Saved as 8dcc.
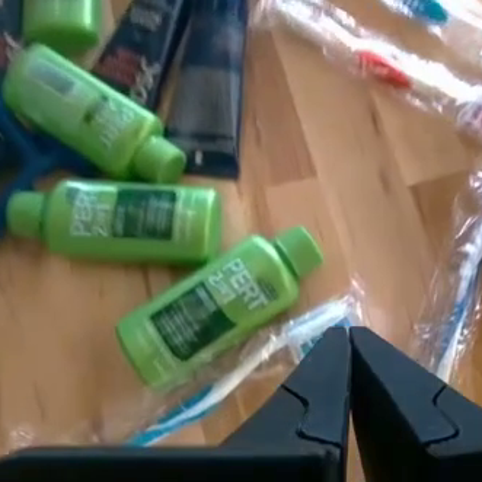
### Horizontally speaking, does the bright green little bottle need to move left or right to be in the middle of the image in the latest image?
right

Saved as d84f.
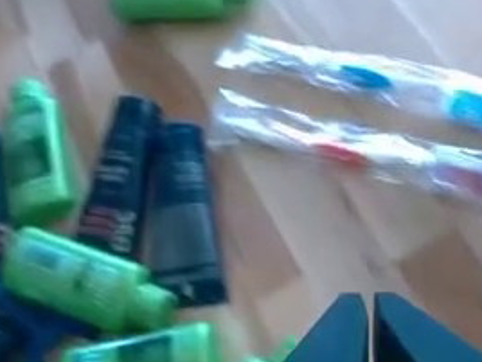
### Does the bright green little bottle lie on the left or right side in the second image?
left

